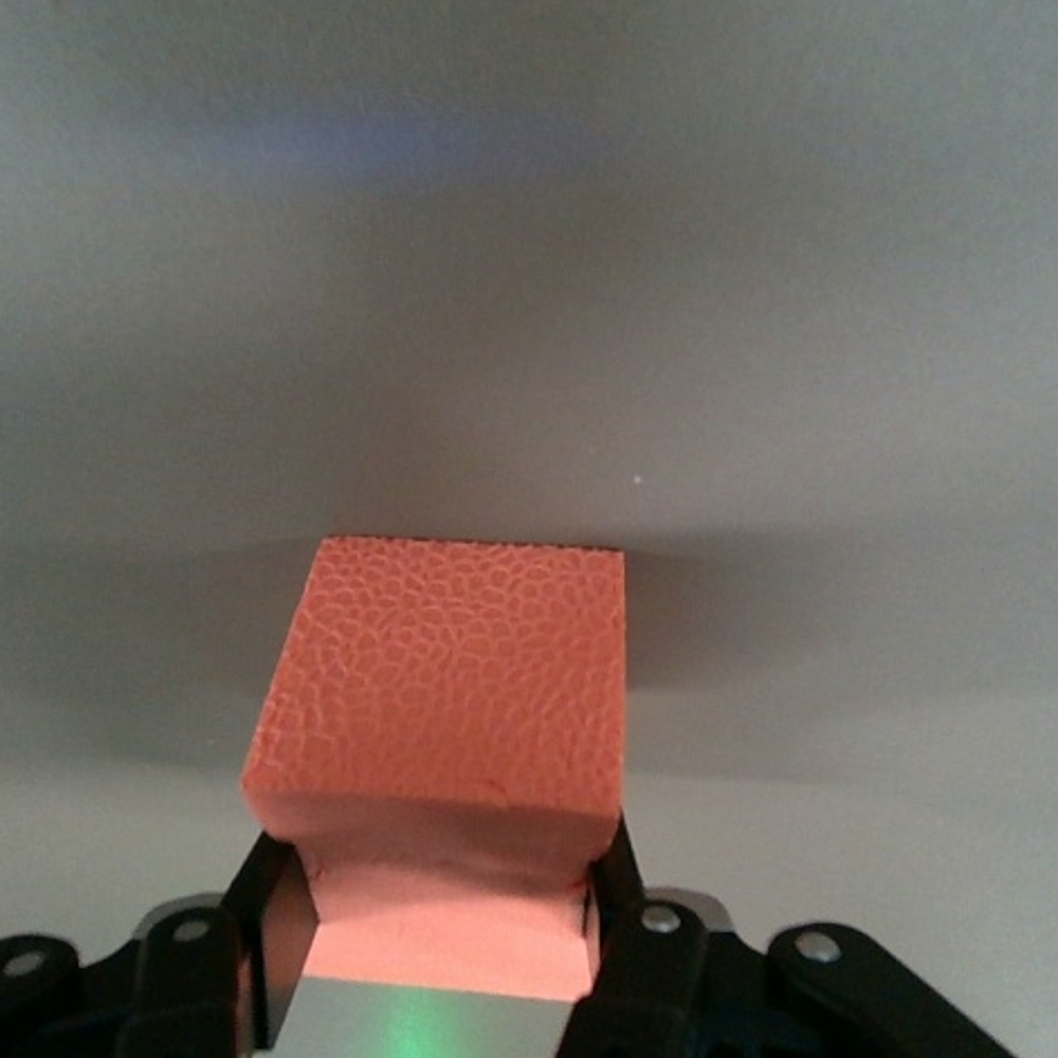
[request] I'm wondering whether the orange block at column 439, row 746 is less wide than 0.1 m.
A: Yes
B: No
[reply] A
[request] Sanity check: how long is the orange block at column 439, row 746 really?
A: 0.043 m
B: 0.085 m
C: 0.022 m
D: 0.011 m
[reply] B
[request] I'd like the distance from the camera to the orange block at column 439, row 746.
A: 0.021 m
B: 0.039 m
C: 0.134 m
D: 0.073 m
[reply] C
